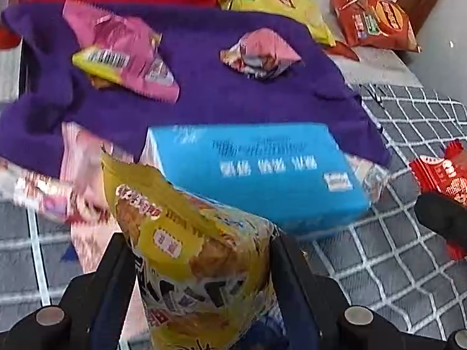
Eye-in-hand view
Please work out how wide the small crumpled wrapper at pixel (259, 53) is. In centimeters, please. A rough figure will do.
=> 6
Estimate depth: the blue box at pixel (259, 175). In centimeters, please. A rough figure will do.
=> 25
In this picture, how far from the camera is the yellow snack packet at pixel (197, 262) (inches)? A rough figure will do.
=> 4
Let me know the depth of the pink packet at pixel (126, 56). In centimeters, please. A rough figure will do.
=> 32
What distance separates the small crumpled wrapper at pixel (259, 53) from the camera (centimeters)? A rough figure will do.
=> 38
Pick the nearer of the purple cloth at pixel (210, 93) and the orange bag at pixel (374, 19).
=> purple cloth
